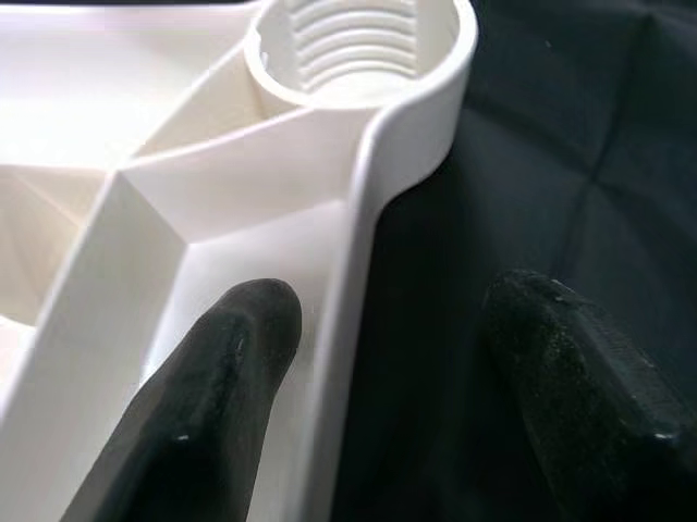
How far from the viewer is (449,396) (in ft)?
0.326

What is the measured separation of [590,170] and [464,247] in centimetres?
4.6

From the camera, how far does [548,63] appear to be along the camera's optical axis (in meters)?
0.150

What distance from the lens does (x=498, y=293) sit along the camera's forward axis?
0.093 m

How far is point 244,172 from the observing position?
0.400ft

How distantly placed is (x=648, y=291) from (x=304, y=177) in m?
0.093

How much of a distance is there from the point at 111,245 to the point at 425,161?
3.38 inches

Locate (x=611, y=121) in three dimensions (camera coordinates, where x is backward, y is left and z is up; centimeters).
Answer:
(-13.7, -8.0, 4.3)

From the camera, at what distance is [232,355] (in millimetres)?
65

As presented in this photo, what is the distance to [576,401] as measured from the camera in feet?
0.215

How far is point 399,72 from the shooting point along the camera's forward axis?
145mm

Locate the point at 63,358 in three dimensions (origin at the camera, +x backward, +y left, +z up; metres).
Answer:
(-0.095, 0.062, -0.021)

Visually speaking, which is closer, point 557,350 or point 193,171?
point 557,350

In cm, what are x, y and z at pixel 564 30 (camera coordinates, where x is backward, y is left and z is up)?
(-15.5, -7.4, 8.1)

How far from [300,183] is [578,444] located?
0.092 meters

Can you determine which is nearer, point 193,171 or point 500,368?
point 500,368

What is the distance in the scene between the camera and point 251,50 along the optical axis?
0.406 feet

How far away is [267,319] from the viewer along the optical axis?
7.9 cm

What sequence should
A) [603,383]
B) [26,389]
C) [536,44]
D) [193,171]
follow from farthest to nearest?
[536,44], [193,171], [26,389], [603,383]

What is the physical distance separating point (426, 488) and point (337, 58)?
125 mm

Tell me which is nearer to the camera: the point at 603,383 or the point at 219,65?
the point at 603,383

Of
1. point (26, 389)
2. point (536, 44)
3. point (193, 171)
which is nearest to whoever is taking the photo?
point (26, 389)

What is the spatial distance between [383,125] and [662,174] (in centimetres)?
8.6
